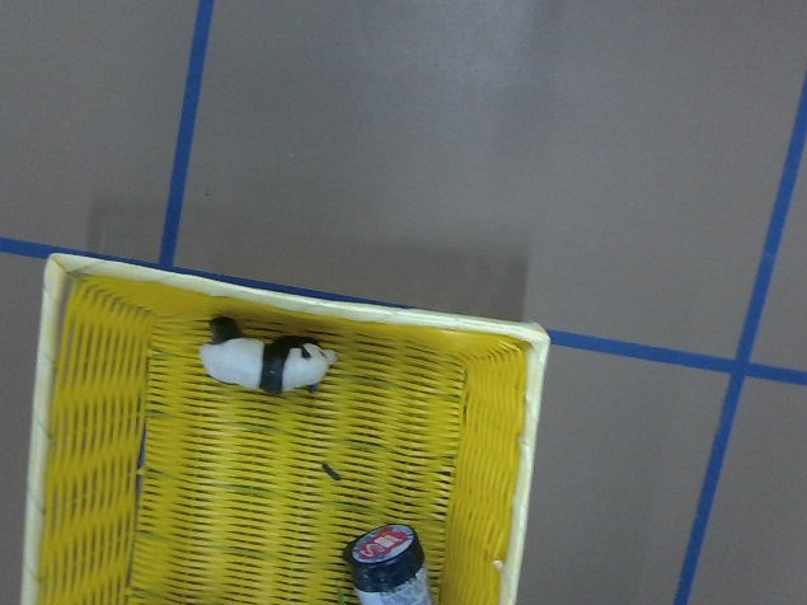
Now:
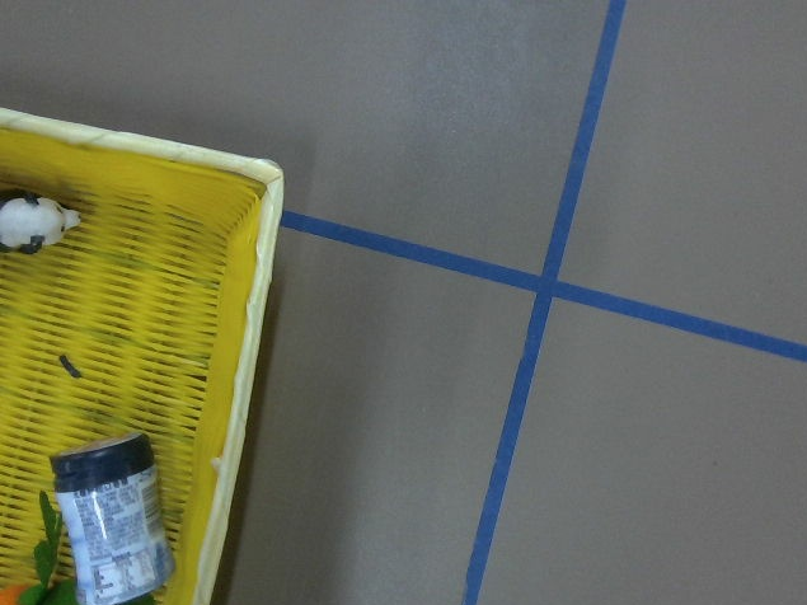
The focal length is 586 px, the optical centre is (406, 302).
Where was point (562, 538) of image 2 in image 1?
[750, 573]
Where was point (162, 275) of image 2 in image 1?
[405, 392]
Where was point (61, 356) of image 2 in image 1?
[323, 464]
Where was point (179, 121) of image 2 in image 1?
[399, 246]
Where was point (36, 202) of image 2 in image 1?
[308, 353]
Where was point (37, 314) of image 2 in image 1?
[298, 431]
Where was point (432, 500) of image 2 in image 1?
[642, 552]
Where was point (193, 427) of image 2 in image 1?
[443, 513]
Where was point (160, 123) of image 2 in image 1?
[382, 250]
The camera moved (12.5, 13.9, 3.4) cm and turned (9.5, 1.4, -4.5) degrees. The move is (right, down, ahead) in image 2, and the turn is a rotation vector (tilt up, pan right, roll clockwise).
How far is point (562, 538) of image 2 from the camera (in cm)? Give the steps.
Same point in image 1: (750, 573)
Lens distortion: small
Without the rotation = (750, 573) rotated by (-9.5, -1.4, 4.5) degrees = (737, 726)
Shift in y = 726 - 538 = 188 px
Pixels from centre = 726 - 302 = 424 px
Depth = (focal length * move down - pixels from centre * move ahead) / shift = (586 * 13.9 - 424 * 3.4) / 188 = (8145.4 - 1441.6) / 188 = 6703.8 / 188 = 35.7 cm
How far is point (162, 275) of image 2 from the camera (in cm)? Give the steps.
Same point in image 1: (405, 392)
Lens distortion: small
Without the rotation = (405, 392) rotated by (-9.5, -1.4, 4.5) degrees = (379, 494)
Shift in y = 494 - 275 = 219 px
Pixels from centre = 494 - 302 = 192 px
Depth = (focal length * move down - pixels from centre * move ahead) / shift = (586 * 13.9 - 192 * 3.4) / 219 = (8145.4 - 652.8) / 219 = 7492.6 / 219 = 34.2 cm
